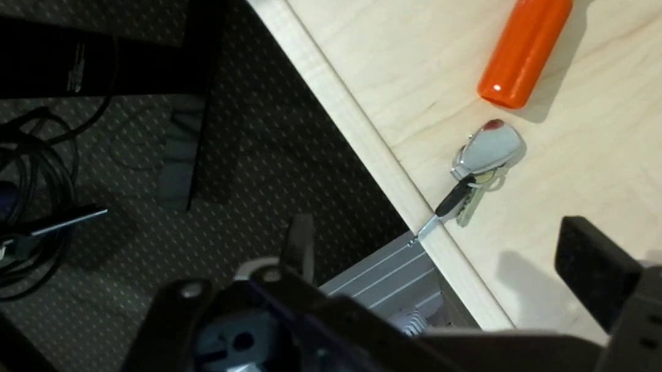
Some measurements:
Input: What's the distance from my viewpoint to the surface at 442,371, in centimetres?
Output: Approx. 7.4cm
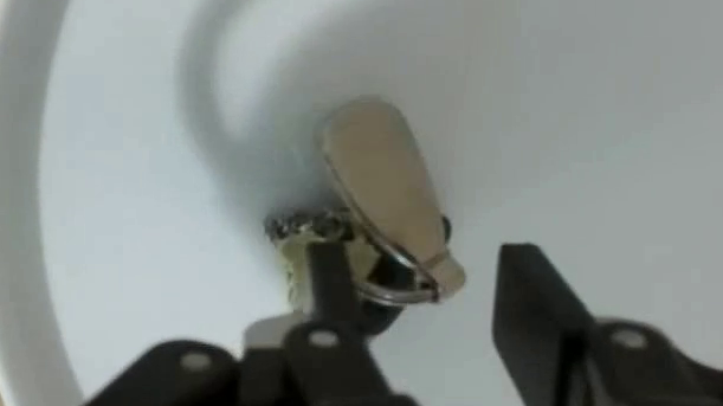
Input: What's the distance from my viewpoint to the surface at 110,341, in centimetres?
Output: Approx. 18.6cm
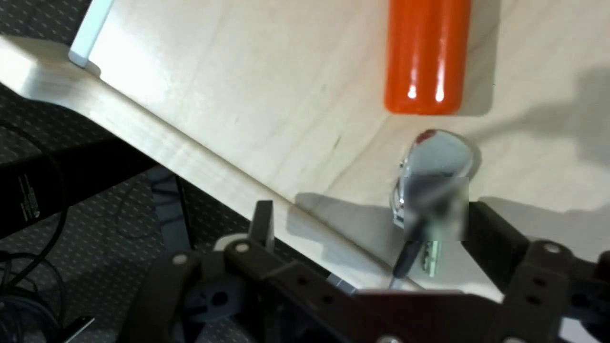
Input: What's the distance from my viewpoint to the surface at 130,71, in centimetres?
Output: Approx. 16.1cm
